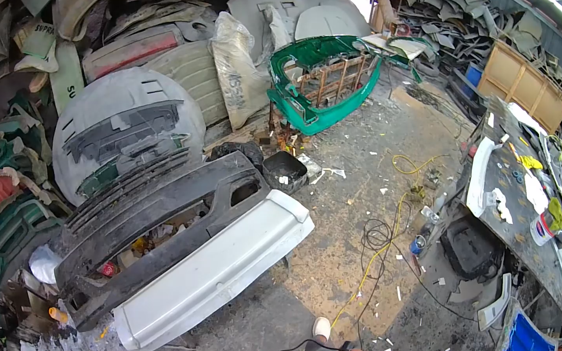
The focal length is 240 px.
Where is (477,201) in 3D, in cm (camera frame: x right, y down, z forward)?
(99.3, 11.0, 91.4)

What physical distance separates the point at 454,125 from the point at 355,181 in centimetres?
227.0

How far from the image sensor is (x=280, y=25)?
271.5 cm

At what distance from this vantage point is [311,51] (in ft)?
6.976

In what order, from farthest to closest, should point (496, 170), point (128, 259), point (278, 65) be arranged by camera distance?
point (278, 65) > point (128, 259) > point (496, 170)

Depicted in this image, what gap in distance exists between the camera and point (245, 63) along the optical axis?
2.220 metres

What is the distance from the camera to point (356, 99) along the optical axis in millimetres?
2727

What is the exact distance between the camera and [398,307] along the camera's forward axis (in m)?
1.340

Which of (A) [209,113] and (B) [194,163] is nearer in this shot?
(B) [194,163]

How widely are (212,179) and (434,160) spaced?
7.671 ft

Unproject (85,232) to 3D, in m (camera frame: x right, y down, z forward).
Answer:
(-1.224, 0.324, 1.103)

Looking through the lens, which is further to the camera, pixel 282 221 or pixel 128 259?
pixel 128 259

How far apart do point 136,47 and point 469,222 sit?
346.2 cm

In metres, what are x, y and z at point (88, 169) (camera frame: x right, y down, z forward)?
(-1.672, -0.092, 1.597)

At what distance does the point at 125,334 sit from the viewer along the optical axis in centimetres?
63.7

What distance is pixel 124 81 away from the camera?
160.6cm

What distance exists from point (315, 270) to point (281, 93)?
1284 millimetres

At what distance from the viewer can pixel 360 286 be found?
145.4 cm

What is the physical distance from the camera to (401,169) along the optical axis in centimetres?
220.9

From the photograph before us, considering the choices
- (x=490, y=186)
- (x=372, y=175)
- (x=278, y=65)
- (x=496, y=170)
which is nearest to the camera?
(x=490, y=186)

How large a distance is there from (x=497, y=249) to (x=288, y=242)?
2.071 m

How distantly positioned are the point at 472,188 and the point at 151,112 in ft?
7.809

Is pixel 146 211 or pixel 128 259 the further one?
pixel 128 259
